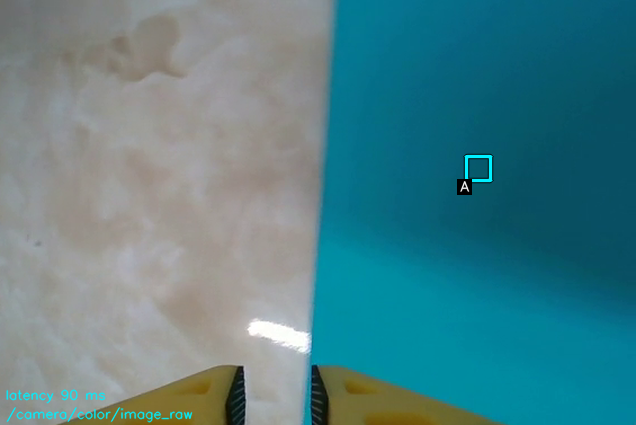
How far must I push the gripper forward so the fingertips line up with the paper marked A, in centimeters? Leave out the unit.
5.9

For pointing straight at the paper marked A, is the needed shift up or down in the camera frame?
up

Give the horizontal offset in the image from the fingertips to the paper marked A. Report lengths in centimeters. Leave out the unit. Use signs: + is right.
+6.2

